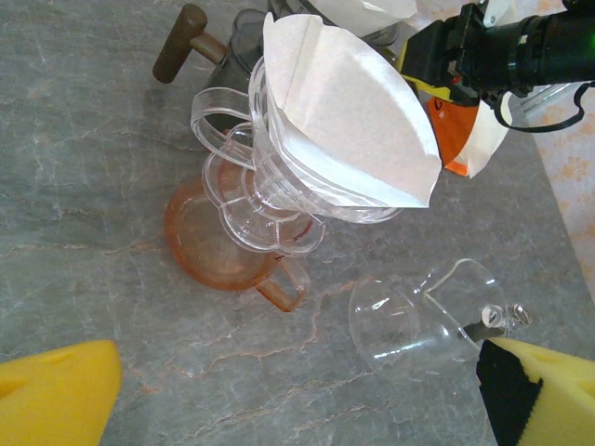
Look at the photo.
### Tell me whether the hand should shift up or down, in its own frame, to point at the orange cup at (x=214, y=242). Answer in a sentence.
In the gripper's own frame, the vertical direction toward the orange cup at (x=214, y=242) is down.

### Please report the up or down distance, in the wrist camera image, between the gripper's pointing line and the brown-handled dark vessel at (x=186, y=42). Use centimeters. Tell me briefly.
Just 7.6 cm up.

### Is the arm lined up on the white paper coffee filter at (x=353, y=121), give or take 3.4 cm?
No

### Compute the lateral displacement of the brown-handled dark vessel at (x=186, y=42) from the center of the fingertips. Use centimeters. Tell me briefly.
8.7 cm to the left, more or less.

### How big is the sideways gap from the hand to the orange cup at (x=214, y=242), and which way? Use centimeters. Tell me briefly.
7.0 cm to the left, approximately.

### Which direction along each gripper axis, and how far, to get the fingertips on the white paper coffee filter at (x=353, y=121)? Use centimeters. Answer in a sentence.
You'd move 2.6 cm to the right, 4.0 cm up and 11.1 cm forward.

